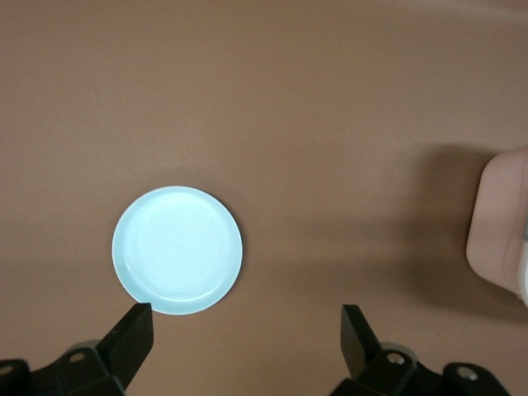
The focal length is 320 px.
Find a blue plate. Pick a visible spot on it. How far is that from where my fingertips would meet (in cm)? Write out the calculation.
Where the fingertips would meet: pixel (246, 322), depth ≈ 16.4 cm
Blue plate: pixel (176, 243), depth ≈ 47.2 cm
Forward = object depth - fingertip depth = 47.2 - 16.4 = 30.8 cm
Right of the fingertips ≈ -12.2 cm
Down from the fingertips ≈ 0.0 cm
Straight-line distance = √(forward² + right² + down²) = √(30.8² + (-12.2)² + 0.0²) = 33.1 cm
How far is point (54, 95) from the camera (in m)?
0.460
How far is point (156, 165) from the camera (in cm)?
47.0
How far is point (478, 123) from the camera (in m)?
0.485
